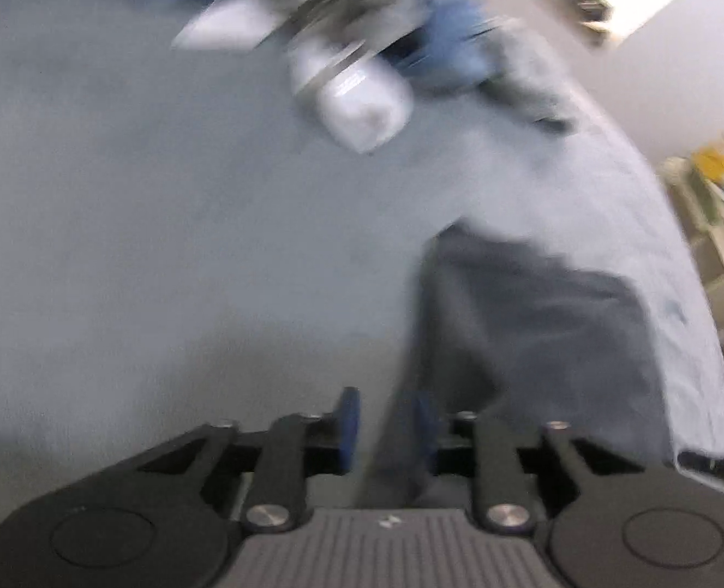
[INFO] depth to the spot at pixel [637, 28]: 1.384 m.
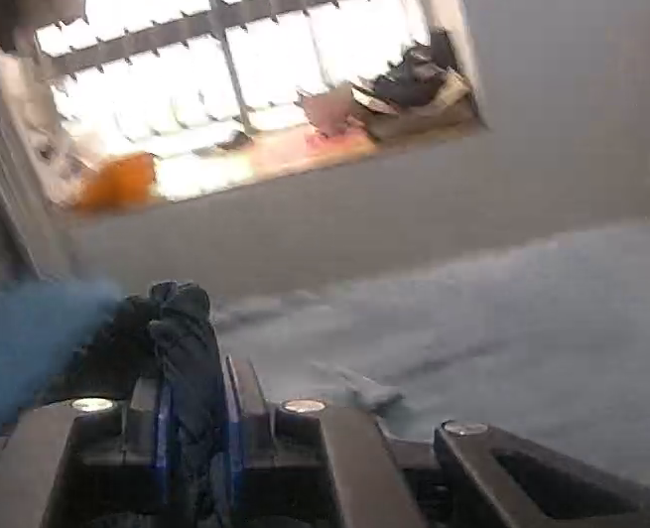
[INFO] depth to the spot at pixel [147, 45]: 3.121 m.
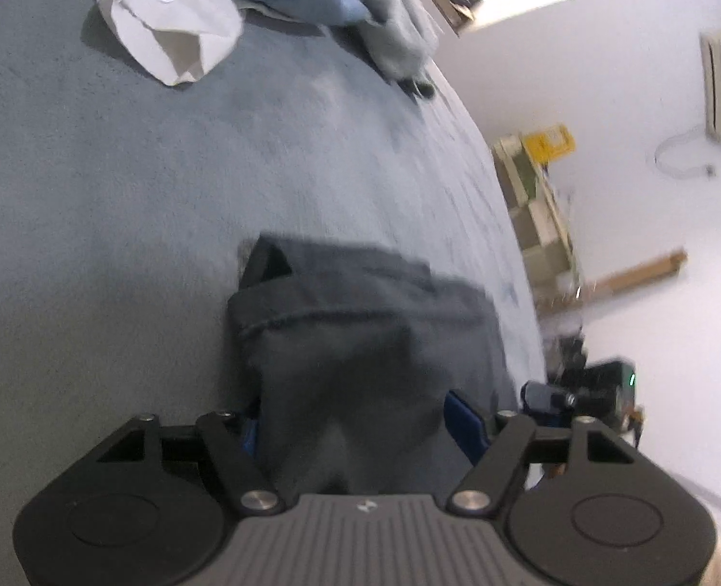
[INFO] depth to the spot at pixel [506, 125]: 1.986 m.
